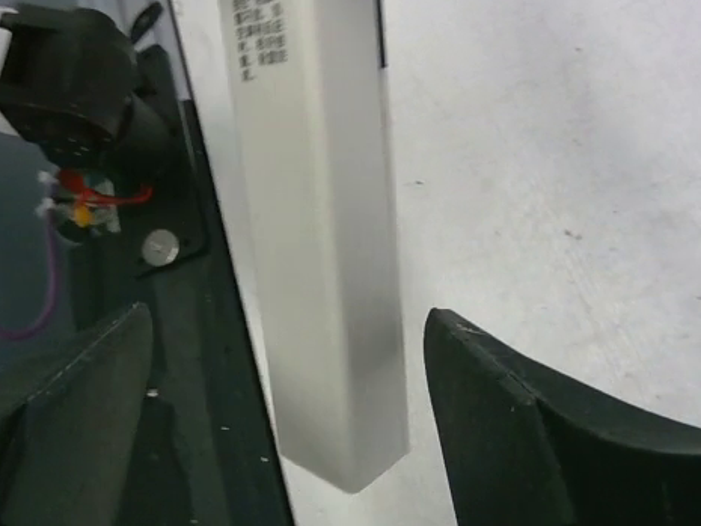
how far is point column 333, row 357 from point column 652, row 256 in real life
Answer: 28.0 cm
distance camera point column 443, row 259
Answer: 38.3 cm
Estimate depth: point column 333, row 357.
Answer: 13.3 cm
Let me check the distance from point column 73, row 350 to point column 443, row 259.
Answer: 29.9 cm
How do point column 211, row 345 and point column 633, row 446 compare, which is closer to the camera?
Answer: Point column 633, row 446
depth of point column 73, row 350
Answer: 10.6 cm
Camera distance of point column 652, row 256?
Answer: 35.1 cm
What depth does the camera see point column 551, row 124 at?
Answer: 38.7 cm
